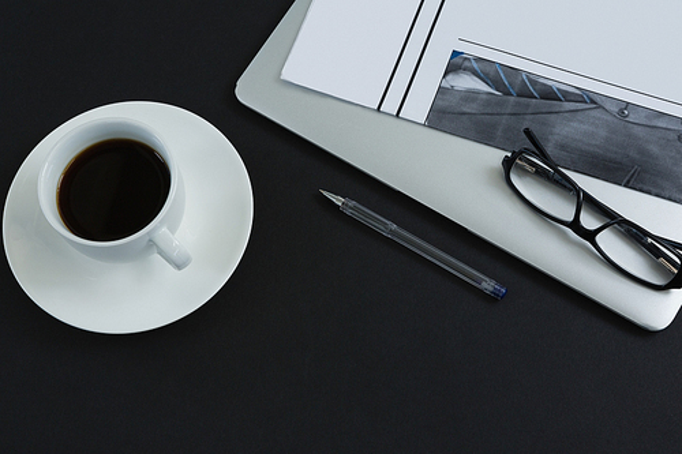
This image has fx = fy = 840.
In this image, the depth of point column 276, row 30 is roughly 60.9 cm.
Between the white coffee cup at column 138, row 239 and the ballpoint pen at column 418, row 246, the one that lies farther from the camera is the ballpoint pen.
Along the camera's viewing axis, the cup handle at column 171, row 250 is 50.2 cm out.
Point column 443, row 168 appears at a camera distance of 57.9 cm.
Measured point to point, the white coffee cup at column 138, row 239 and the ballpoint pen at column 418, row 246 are 18.8 cm apart.
